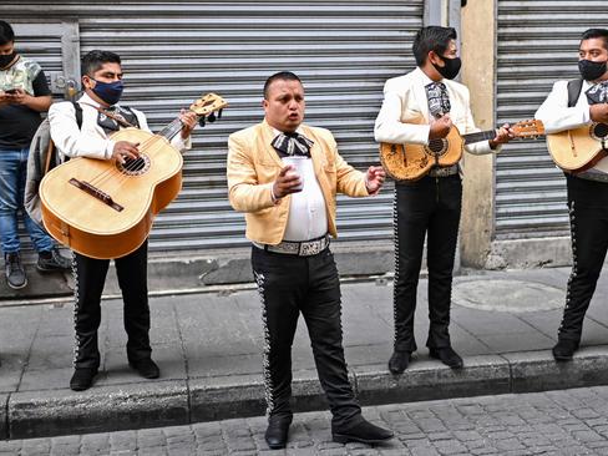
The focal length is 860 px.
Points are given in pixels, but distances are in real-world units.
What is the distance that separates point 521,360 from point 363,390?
3.64 ft

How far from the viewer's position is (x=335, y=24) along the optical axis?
7884mm

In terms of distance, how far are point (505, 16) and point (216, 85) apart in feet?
9.31

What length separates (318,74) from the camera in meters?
7.92

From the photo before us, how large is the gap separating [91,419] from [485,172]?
464cm

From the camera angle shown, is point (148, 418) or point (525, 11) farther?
point (525, 11)

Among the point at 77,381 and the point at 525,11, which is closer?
the point at 77,381

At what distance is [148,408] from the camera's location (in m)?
5.14

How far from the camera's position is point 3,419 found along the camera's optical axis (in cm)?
497

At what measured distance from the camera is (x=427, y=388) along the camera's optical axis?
5510 millimetres

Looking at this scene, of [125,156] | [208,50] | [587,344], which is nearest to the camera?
[125,156]

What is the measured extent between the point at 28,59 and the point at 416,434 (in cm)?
458

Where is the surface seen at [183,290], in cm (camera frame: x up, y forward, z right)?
(-56, 767, -107)

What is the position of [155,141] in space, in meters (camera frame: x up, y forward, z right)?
(0.51, 5.08, -0.88)

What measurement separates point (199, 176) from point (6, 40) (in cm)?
200

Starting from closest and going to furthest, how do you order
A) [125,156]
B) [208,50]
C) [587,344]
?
[125,156], [587,344], [208,50]

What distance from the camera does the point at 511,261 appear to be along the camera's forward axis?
332 inches

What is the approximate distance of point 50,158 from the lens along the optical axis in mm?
5228

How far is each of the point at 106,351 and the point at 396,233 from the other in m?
2.17

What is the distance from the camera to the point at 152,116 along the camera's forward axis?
25.0 ft

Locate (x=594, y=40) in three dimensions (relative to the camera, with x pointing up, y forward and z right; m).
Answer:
(1.20, 5.46, 1.86)

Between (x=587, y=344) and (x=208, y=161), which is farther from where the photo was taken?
(x=208, y=161)

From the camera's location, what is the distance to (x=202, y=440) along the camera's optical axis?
16.2 ft
